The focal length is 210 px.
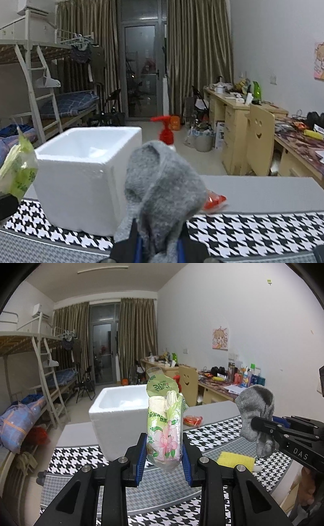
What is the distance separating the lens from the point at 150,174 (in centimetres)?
10.7

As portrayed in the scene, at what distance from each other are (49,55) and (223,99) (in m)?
2.574

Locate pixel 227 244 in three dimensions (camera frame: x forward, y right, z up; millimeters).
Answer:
(306, 118, -192)

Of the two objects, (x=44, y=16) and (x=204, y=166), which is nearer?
(x=204, y=166)

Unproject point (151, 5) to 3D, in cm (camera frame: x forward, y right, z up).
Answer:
(345.0, -18.0, 246.1)

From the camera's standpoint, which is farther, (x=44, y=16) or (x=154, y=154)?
(x=44, y=16)

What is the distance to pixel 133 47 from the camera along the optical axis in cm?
371.5

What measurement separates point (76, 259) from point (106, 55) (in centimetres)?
377.4

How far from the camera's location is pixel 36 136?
5.846 ft

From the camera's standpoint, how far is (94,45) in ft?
11.045

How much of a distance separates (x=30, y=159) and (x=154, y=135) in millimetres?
3079

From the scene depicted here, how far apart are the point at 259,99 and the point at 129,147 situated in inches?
93.91

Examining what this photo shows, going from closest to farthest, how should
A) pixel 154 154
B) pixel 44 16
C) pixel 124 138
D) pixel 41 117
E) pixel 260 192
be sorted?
pixel 154 154, pixel 124 138, pixel 260 192, pixel 41 117, pixel 44 16

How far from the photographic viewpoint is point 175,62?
11.694 feet

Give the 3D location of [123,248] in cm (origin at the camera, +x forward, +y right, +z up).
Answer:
(7.8, -1.7, -5.0)

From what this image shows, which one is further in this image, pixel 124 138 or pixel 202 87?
pixel 202 87

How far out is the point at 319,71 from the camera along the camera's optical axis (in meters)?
1.162

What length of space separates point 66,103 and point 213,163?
2475mm

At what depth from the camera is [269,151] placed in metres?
0.974

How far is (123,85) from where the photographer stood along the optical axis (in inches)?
153.90

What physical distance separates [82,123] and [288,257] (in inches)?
133.31

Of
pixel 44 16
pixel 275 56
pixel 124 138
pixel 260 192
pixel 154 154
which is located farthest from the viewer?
pixel 44 16

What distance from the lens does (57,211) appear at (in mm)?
326
